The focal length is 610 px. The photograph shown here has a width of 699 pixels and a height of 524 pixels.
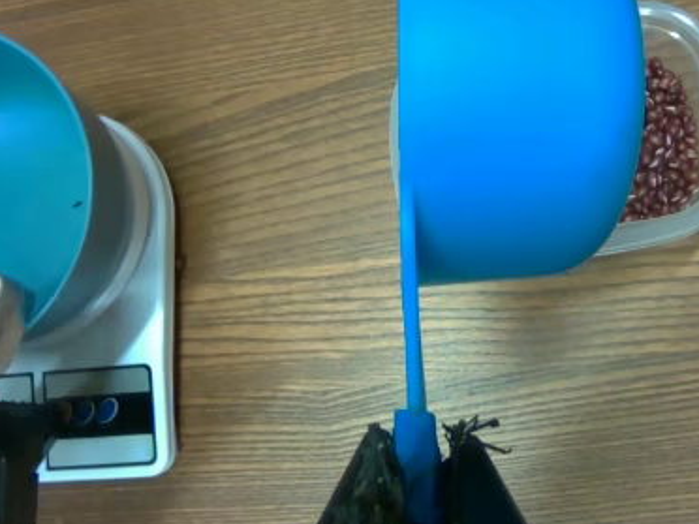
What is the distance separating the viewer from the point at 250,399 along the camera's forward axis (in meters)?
0.367

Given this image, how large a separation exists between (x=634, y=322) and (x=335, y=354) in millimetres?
168

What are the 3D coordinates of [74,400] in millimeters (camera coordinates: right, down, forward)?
(-154, 79, 375)

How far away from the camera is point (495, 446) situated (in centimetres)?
32.5

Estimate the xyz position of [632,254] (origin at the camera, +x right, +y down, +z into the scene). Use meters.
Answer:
(0.156, -0.004, 0.319)

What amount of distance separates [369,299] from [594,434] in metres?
0.144

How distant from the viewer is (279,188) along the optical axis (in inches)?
15.09

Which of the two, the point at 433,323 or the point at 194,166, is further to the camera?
the point at 194,166

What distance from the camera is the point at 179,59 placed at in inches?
16.45

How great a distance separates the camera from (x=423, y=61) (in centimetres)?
8.4

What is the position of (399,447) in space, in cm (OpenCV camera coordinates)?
(0.7, 2.4, 7.9)

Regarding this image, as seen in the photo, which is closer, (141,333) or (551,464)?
(551,464)

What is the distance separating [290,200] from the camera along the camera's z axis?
38.0cm

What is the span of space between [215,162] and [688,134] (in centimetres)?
27.7

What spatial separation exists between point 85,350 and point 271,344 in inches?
4.14

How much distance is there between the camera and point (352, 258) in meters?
0.363

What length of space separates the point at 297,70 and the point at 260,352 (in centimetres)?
17.7

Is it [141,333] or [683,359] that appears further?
[141,333]

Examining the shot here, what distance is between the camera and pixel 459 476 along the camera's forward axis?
0.074 m

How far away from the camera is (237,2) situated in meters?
0.413

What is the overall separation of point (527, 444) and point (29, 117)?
336mm

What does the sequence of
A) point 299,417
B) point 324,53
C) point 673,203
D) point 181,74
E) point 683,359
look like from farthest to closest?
point 181,74 → point 324,53 → point 299,417 → point 683,359 → point 673,203

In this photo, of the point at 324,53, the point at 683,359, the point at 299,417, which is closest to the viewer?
the point at 683,359
